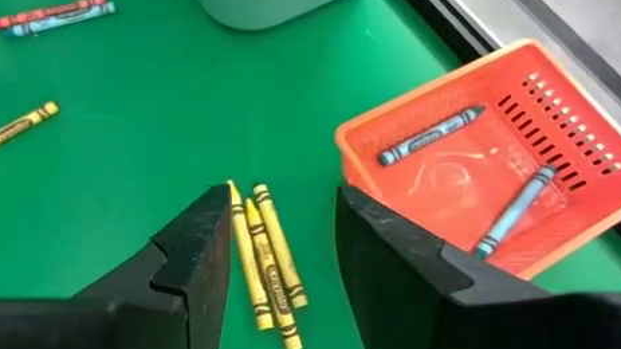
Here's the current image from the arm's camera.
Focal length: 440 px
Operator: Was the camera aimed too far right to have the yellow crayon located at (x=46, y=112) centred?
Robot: yes
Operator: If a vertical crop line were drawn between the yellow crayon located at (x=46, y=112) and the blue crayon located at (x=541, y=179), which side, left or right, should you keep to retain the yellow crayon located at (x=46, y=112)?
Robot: left
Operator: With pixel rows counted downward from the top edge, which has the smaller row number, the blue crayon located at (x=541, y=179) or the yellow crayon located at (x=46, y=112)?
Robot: the yellow crayon
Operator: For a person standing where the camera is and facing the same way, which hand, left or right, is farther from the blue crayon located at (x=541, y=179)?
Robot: left
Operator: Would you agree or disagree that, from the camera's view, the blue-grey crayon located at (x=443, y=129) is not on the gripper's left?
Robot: agree
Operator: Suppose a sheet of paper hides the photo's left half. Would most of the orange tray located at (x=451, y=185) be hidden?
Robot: no
